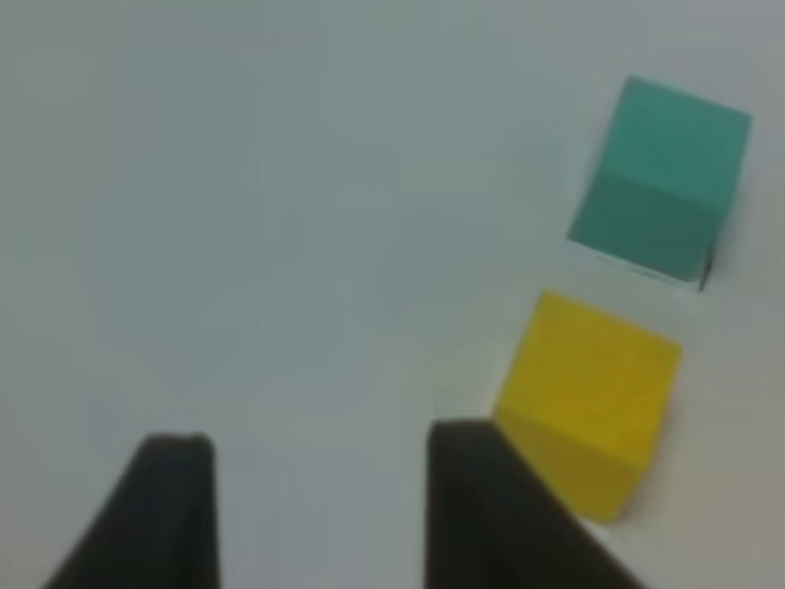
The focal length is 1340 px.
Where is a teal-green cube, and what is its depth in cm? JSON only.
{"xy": [669, 179], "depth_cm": 40.6}
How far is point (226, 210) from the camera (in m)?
0.433
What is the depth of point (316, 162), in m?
0.448
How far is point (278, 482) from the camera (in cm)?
37.8
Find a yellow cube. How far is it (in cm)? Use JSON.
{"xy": [587, 398], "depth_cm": 36.1}
